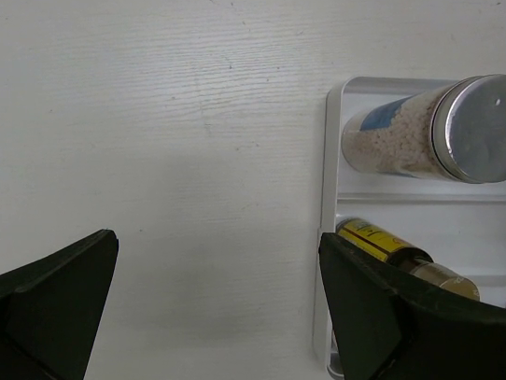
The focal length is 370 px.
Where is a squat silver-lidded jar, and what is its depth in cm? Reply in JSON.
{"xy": [467, 132], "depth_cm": 19.1}
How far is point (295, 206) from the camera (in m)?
0.35
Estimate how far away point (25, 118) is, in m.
0.32
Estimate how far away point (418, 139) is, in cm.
21.5
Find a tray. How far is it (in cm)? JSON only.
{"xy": [461, 222], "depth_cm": 35.5}
